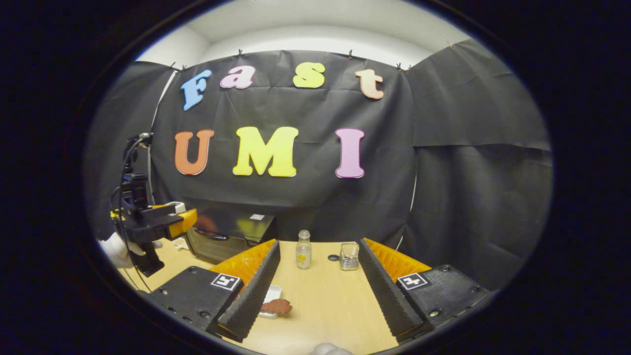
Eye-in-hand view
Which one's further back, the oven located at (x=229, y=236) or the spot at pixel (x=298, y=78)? spot at pixel (x=298, y=78)
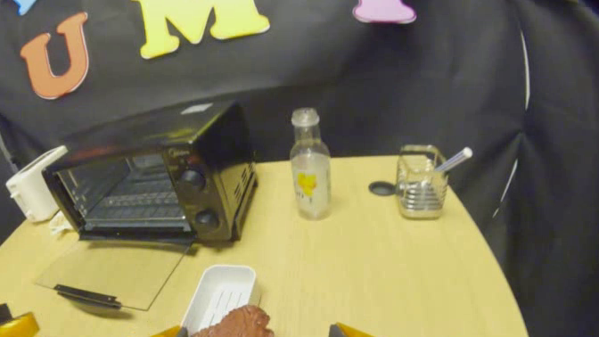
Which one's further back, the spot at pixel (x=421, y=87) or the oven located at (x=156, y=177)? spot at pixel (x=421, y=87)
